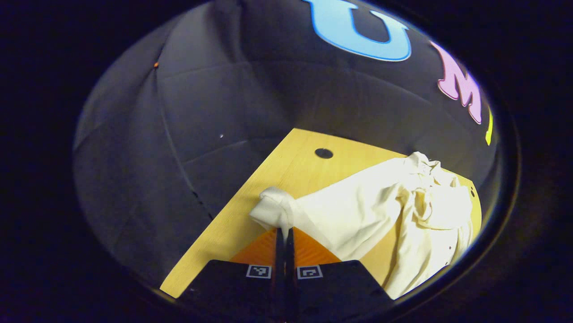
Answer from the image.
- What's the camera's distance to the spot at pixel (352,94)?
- Around 0.327 metres
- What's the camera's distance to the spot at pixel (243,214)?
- Around 0.238 metres
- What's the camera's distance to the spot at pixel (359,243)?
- Around 0.166 metres
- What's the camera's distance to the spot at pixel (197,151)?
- Around 0.422 metres
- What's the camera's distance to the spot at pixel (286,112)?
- Around 0.456 metres
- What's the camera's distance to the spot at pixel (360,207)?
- Around 0.221 metres
